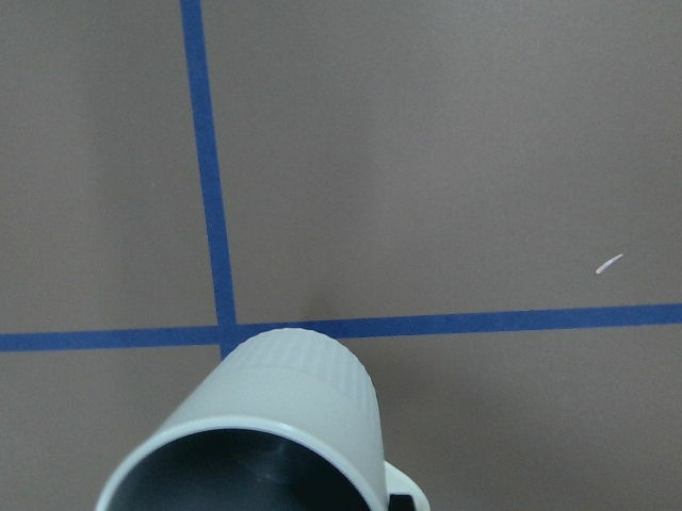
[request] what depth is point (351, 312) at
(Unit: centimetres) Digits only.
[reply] 24.6
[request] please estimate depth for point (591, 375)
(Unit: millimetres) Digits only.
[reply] 241
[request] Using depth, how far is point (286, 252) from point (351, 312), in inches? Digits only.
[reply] 1.7
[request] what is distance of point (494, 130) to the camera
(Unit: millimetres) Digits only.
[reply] 231
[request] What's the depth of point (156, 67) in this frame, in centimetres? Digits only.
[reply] 23.9
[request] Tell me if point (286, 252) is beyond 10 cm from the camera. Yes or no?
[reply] yes
